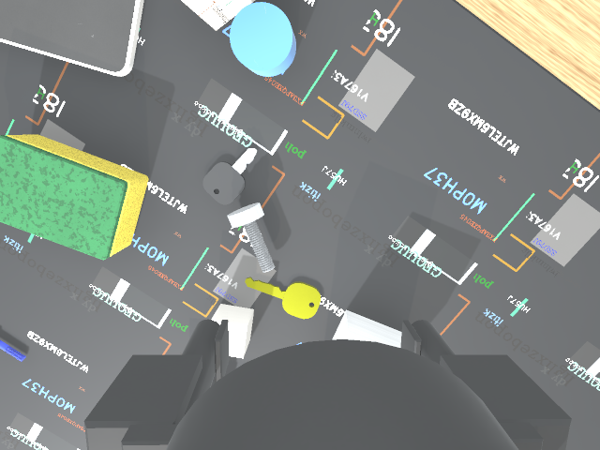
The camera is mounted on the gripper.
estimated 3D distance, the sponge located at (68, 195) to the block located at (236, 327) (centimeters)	14.0
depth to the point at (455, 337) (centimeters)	29.8
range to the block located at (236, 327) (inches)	11.0
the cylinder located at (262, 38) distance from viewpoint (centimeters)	23.2
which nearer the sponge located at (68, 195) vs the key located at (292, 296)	sponge
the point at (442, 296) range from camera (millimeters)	291
